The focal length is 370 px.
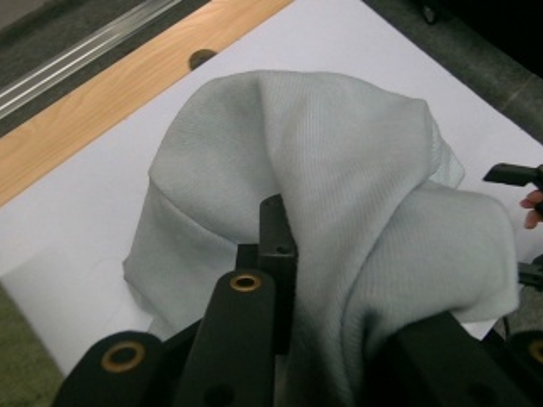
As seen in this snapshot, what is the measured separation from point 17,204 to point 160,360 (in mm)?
465

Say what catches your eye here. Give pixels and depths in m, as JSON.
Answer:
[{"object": "garment", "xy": [343, 170], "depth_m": 0.082}]

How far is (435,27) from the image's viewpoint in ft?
4.250

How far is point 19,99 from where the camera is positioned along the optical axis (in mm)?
538

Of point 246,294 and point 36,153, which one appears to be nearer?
point 246,294

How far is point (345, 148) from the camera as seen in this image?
0.283 feet

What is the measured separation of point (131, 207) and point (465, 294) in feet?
1.388

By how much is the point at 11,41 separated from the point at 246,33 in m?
1.137

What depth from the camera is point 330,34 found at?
0.550 m

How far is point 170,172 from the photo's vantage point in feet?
0.486

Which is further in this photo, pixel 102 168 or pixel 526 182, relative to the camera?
pixel 102 168

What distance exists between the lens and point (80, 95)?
497mm

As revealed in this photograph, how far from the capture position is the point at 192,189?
0.464ft

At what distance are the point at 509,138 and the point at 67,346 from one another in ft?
2.029

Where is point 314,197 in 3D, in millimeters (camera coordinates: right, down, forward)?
(9, -1, 81)

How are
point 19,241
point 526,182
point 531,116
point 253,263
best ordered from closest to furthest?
point 253,263, point 526,182, point 19,241, point 531,116

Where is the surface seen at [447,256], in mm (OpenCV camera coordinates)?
(32, 10, 69)

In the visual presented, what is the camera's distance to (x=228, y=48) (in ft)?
1.719
